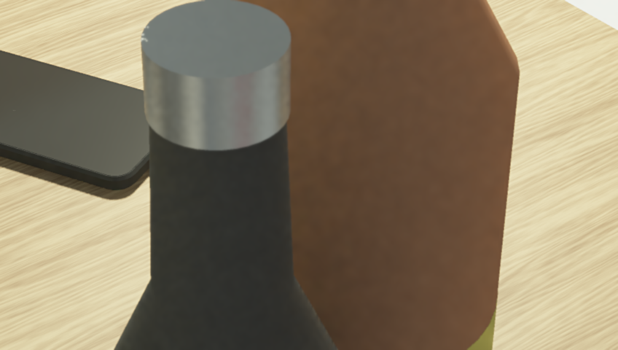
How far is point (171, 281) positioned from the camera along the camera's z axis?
0.35 metres

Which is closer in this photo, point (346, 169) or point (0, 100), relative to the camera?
point (346, 169)

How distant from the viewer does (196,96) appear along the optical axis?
32.3 cm

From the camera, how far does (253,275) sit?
0.35 metres

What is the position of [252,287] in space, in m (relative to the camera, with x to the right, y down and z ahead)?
(-0.012, 0.024, 0.352)

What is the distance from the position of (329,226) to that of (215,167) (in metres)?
0.10

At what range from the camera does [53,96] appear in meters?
0.84

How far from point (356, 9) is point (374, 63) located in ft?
0.05

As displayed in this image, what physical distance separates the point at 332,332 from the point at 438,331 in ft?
0.10

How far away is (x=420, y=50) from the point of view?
1.365ft

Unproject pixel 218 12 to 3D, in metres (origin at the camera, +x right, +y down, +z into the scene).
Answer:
(-0.019, -0.033, 0.340)

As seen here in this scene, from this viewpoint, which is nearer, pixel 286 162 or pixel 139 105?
pixel 286 162

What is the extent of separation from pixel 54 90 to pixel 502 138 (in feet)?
1.46

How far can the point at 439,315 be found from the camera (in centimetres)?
45.6

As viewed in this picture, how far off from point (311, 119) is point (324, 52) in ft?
0.06

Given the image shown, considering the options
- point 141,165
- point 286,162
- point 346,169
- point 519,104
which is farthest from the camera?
point 519,104

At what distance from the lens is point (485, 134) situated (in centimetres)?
43.0

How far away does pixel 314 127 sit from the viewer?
1.369 ft

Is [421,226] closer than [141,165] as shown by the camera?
Yes

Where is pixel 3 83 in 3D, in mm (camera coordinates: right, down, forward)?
(-157, -47, 851)

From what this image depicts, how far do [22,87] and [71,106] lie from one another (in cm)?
3.2

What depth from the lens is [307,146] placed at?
1.372 feet

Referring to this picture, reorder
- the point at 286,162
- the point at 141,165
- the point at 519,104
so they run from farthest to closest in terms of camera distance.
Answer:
the point at 519,104
the point at 141,165
the point at 286,162
